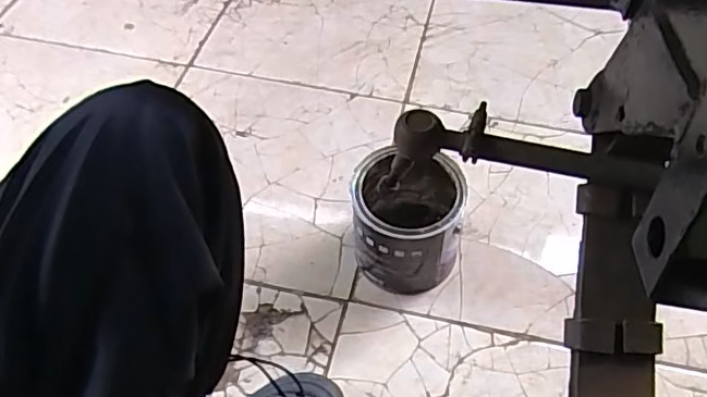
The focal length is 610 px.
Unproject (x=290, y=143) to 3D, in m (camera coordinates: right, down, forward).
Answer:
(-0.104, -0.092, 1.028)

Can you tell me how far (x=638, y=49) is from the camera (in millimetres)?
395

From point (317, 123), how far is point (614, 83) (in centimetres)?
67.8

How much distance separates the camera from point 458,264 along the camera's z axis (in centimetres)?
87.5

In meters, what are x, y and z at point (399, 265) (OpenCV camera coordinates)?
(0.062, 0.091, 0.814)

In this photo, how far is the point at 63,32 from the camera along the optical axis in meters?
1.167

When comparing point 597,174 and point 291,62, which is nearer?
point 597,174

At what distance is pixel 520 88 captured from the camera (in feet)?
3.607

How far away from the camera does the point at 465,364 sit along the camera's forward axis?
0.791 m

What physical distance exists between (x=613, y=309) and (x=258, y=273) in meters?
0.536

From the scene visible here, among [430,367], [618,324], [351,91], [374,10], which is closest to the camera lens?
[618,324]

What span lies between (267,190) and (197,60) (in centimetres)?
32.2

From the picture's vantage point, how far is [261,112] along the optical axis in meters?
1.060

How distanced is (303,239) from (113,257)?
0.516 meters

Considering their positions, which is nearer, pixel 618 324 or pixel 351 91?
pixel 618 324

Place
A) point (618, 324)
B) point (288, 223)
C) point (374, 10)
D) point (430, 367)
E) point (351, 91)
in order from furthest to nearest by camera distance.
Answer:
1. point (374, 10)
2. point (351, 91)
3. point (288, 223)
4. point (430, 367)
5. point (618, 324)

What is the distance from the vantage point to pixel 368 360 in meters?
0.801

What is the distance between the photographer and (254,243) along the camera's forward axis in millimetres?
911

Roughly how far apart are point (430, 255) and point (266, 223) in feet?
0.923

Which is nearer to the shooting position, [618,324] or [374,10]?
[618,324]

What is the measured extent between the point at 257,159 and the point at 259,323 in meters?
0.290

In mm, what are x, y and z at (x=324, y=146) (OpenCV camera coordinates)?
(-48, -86, 1021)

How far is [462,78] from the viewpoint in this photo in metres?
1.123
